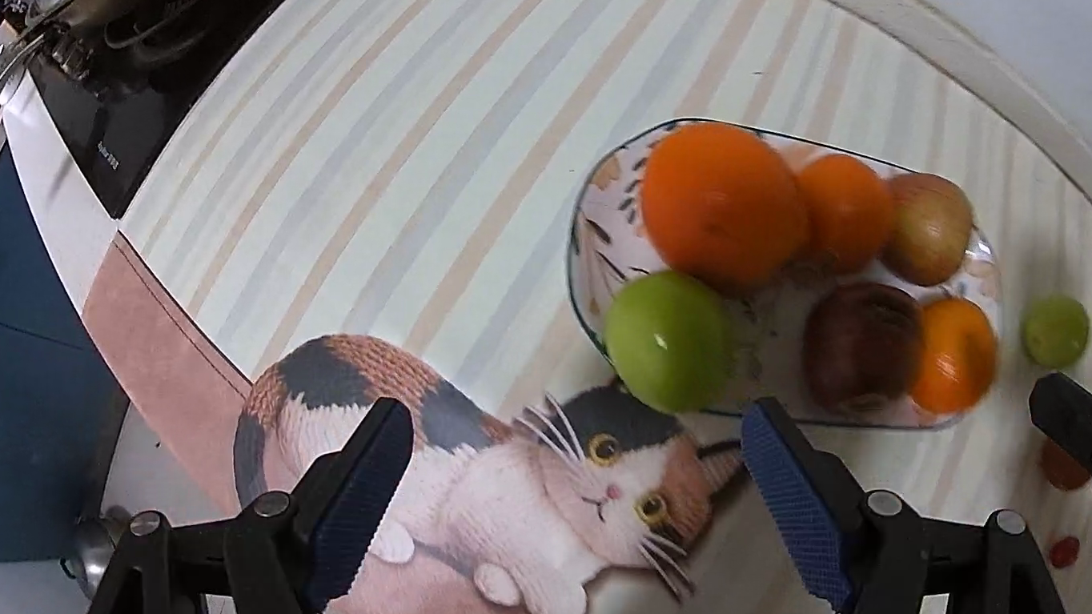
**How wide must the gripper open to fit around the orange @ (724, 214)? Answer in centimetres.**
7.6 centimetres.

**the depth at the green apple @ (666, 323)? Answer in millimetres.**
189 millimetres.

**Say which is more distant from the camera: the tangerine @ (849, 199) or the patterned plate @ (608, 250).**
The patterned plate.

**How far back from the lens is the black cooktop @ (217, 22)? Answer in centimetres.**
33.6 centimetres.

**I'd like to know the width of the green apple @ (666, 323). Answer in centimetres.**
5.2 centimetres.

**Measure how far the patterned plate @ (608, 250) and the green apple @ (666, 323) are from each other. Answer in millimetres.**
73 millimetres.

